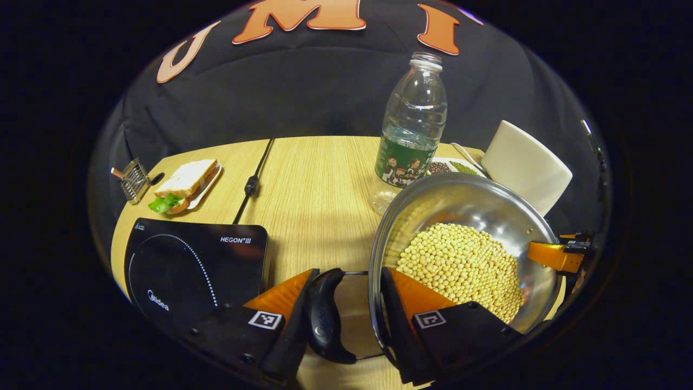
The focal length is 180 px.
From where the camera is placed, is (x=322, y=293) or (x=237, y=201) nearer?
(x=322, y=293)

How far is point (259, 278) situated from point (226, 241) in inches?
2.23

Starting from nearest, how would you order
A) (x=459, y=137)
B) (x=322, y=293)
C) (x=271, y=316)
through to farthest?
1. (x=271, y=316)
2. (x=322, y=293)
3. (x=459, y=137)

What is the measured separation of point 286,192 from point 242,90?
15.22 inches

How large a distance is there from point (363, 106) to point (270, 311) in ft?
1.574

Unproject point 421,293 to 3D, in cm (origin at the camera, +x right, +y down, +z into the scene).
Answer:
(5.1, 7.4, 9.0)

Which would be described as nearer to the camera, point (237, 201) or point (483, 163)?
point (237, 201)

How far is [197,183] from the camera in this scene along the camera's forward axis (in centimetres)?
21.1

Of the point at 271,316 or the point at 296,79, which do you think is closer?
the point at 271,316

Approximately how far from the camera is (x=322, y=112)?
1.358 feet

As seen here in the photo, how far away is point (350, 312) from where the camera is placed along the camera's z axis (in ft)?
0.441

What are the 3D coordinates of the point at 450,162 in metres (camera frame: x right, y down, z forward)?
(0.248, -0.089, 0.350)

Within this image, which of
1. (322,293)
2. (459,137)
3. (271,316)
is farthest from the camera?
(459,137)

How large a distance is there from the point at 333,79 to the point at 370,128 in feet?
0.612

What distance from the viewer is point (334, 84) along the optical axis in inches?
13.93

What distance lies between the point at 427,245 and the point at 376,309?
0.127m

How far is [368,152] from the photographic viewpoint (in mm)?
364

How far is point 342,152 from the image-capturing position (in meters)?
0.358

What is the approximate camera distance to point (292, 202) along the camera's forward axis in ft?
0.794

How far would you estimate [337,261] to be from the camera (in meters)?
0.179

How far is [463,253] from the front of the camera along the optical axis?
16.9 centimetres

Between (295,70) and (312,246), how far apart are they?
0.456 m

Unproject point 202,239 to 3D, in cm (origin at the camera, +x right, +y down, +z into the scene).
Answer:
(-14.6, 5.1, 12.6)
